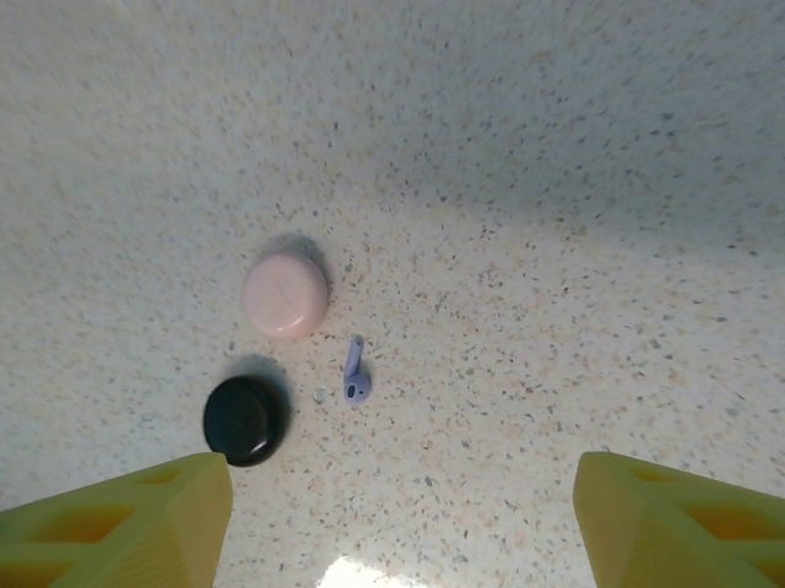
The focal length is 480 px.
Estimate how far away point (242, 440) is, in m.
0.252
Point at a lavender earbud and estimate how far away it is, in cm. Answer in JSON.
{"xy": [356, 380], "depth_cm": 24.4}
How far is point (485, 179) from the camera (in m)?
0.245
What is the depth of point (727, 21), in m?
0.217
